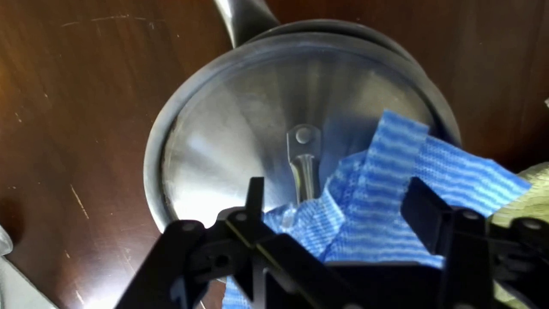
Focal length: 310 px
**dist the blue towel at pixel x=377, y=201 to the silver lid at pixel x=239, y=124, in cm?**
~8 cm

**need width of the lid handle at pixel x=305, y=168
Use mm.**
~16 mm

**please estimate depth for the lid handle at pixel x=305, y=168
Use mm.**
~169 mm

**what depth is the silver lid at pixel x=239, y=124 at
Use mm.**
~173 mm

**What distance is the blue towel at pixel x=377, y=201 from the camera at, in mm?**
~157 mm

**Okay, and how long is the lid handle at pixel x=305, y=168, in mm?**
~40 mm

